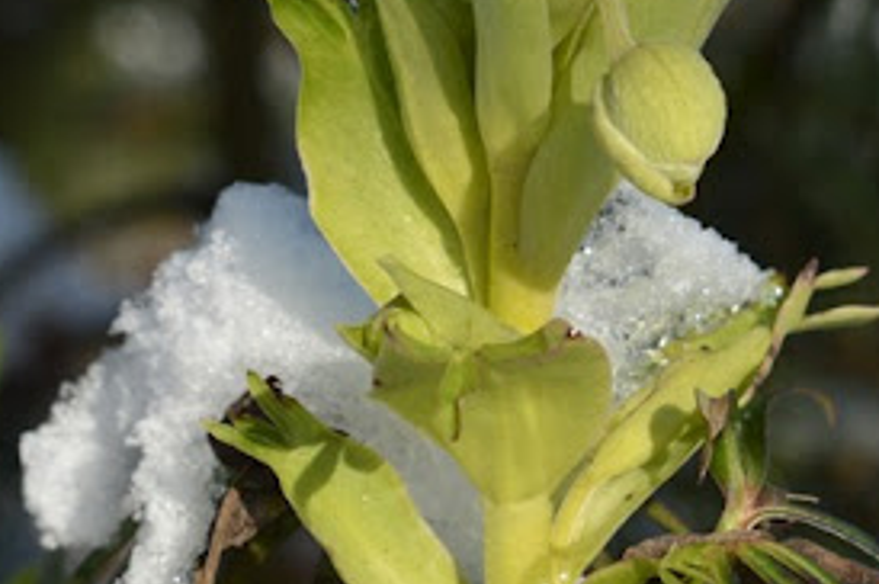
How wide is the green flower bud located at (662, 120), for grasping purposes in cm?
1.6 centimeters

how far is the green flower bud located at (662, 120) from the green leaf located at (508, 94) in real life
I need it in cm.
2.8 centimeters

